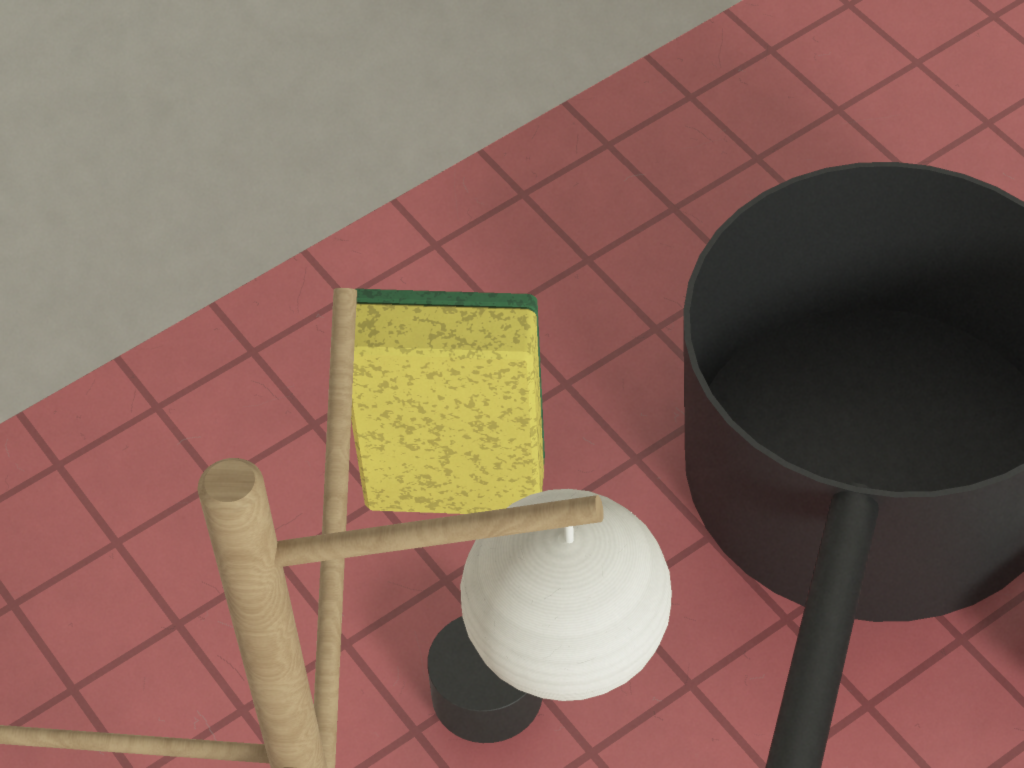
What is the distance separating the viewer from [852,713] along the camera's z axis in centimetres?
112.5

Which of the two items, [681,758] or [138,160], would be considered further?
[138,160]

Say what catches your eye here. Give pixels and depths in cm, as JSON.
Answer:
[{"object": "ball", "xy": [568, 602], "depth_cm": 60.8}, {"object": "pot", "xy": [869, 389], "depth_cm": 123.1}]

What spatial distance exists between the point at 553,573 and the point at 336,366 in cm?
21.1

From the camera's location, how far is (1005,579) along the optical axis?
1.155 metres

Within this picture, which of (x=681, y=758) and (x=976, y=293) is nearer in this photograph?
(x=681, y=758)

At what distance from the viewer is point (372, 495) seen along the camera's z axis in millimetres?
894

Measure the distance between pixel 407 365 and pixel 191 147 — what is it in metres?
1.749

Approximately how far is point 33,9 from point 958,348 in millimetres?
1664

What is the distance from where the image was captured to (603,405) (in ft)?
4.057

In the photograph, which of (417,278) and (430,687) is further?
(417,278)

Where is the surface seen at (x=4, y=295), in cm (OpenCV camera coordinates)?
(-51.9, -9.1, 242.0)

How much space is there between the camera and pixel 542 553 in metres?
0.612

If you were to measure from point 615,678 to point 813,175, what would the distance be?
0.592 m

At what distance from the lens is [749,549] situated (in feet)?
3.779

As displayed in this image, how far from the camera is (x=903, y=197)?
3.907ft

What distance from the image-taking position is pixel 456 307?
32.70 inches

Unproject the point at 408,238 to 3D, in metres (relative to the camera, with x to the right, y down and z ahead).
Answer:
(-0.057, -0.081, 1.308)
